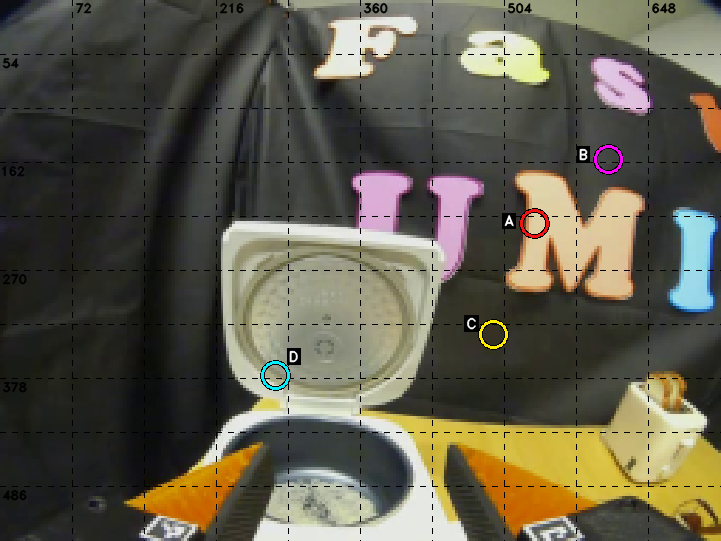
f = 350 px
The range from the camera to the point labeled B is 57.4 centimeters.
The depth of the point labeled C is 69.1 centimeters.
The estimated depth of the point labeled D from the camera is 36.7 centimeters.
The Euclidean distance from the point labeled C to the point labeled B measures 53.4 centimeters.
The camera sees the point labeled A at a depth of 64.0 centimeters.
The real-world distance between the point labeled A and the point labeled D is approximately 59.3 centimeters.
